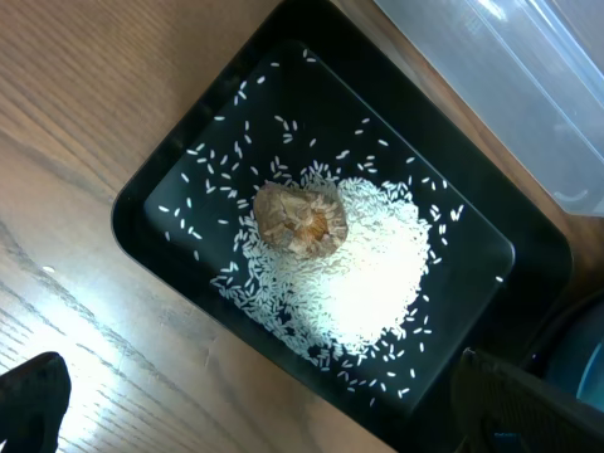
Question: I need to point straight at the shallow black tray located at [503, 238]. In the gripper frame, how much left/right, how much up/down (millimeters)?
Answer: right by 188mm / down by 75mm

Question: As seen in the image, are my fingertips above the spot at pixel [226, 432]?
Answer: yes

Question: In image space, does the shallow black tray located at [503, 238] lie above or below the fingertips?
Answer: above

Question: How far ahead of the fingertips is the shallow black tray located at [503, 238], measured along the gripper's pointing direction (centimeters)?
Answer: about 21.0cm

